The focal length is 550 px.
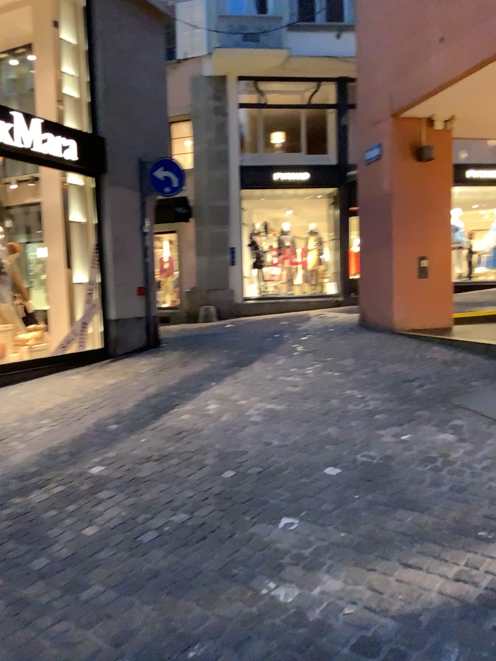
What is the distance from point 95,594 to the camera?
2182mm

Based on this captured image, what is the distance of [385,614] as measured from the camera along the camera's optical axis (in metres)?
1.86

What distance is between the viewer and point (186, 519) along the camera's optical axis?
273 cm

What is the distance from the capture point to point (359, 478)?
301cm

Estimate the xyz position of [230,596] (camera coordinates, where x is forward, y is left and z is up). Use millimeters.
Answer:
(2068, 64, -1033)

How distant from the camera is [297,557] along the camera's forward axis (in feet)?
7.46

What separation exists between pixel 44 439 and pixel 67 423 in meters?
0.36

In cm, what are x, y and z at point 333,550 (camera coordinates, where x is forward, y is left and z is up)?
(231, -36, -96)

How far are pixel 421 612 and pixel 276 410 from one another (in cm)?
265

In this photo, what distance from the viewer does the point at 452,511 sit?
99.3 inches

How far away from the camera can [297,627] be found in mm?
1846

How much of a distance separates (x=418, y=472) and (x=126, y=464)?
1.82m

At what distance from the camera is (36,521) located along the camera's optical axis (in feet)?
9.47

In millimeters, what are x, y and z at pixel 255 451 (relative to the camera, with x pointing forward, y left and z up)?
(3566, -58, -838)

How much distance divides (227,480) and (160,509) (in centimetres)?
44

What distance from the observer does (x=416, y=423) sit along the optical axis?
3.83 m
